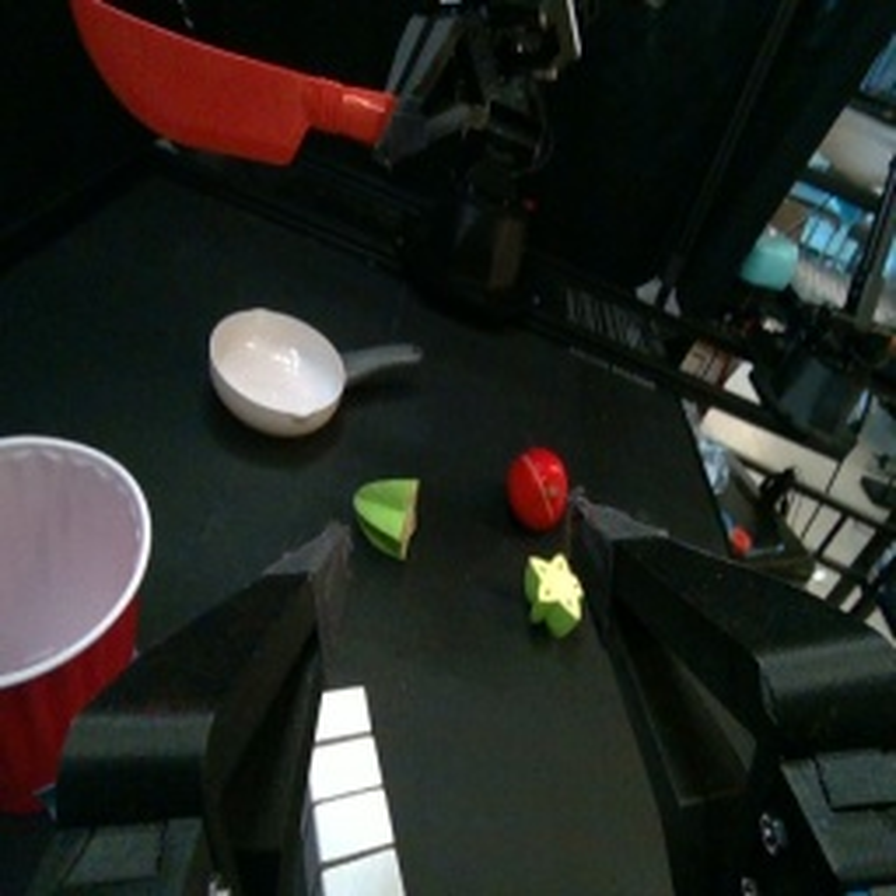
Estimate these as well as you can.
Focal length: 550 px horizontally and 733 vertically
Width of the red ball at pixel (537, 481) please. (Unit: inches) About 2.0 in, judging by the image.
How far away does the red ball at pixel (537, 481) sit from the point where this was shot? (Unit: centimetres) 48.7 cm or so.
